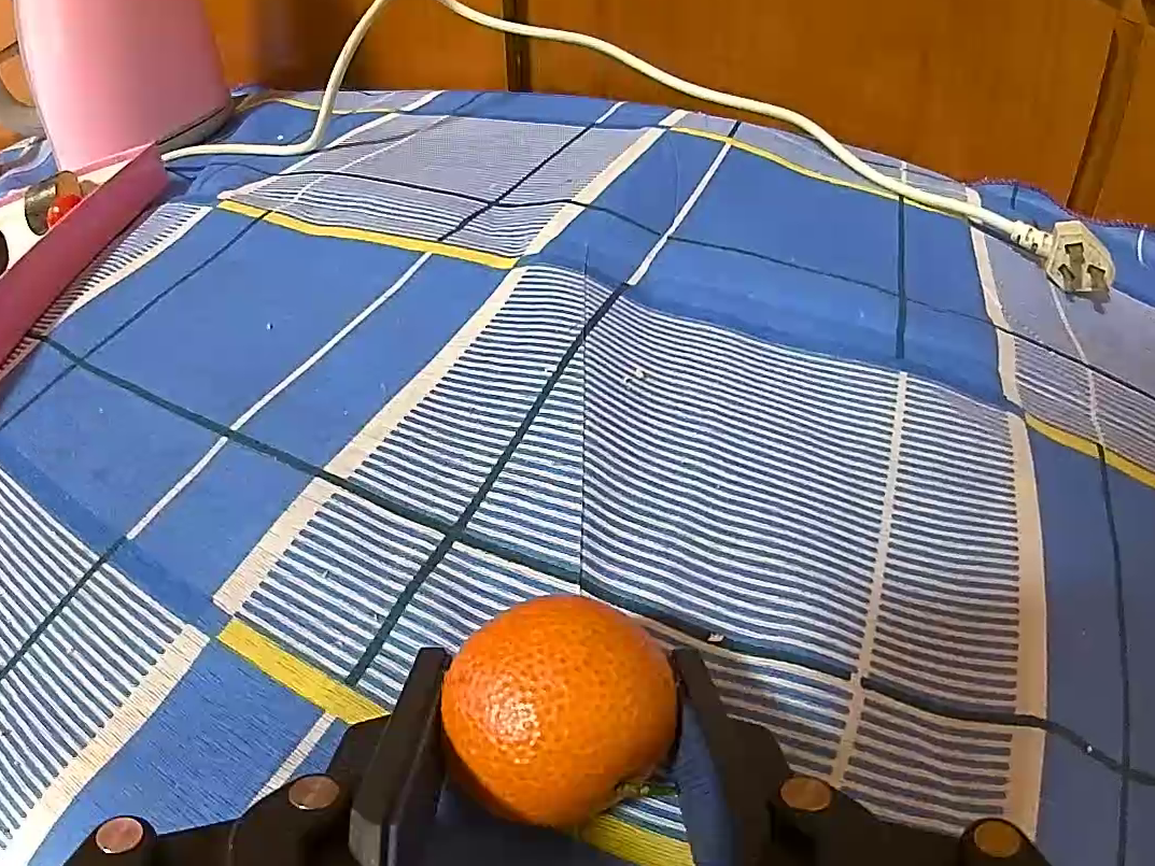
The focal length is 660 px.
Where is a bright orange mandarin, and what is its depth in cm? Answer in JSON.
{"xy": [557, 699], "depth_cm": 9.1}
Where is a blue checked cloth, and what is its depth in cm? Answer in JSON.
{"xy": [1088, 573], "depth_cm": 13.2}
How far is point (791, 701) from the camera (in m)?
0.118
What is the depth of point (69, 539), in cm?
14.4
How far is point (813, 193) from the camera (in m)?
0.269
